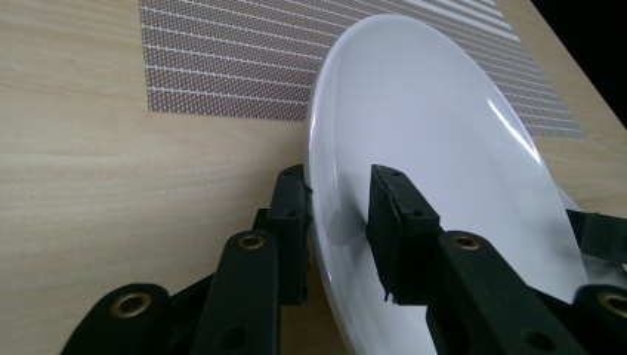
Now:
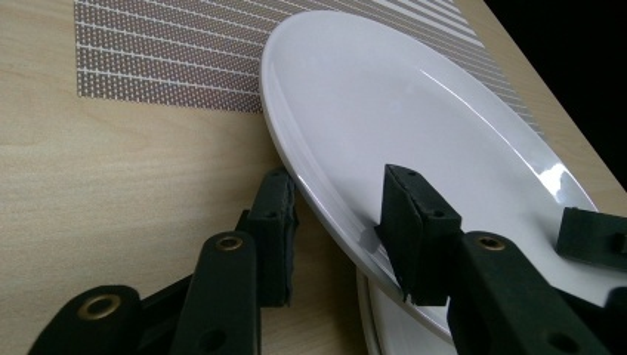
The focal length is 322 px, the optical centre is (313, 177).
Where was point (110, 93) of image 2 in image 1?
[174, 108]
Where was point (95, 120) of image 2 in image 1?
[163, 132]
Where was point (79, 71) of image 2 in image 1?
[149, 90]
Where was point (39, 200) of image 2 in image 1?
[125, 202]
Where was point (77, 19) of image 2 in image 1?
[145, 43]
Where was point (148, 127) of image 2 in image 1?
[205, 137]
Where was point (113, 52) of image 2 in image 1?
[174, 70]
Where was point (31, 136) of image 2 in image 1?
[117, 148]
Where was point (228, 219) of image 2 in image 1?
hidden
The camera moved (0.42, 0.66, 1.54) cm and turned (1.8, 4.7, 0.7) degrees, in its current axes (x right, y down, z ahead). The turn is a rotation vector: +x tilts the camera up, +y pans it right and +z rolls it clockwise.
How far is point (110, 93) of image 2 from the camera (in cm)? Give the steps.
Same point in image 1: (174, 108)
Lens distortion: small
Corrected for the turn = (174, 108) rotated by (-1.8, -4.7, -0.7) degrees = (142, 118)
Disparity in x = 142 - 110 = 32 px
Pixels from centre = 142 - 313 = -171 px
Depth = (focal length × move right - pixels from centre × move ahead) / disparity = (322 × 0.42 - (-171) × 1.54) / 32 = (135.24 - (-263.34)) / 32 = 398.58 / 32 = 12.5 cm
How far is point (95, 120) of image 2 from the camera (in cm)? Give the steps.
Same point in image 1: (163, 132)
Lens distortion: small
Corrected for the turn = (163, 132) rotated by (-1.8, -4.7, -0.7) degrees = (130, 143)
Disparity in x = 130 - 95 = 35 px
Pixels from centre = 130 - 313 = -183 px
Depth = (focal length × move right - pixels from centre × move ahead) / disparity = (322 × 0.42 - (-183) × 1.54) / 35 = (135.24 - (-281.82)) / 35 = 417.06 / 35 = 11.9 cm
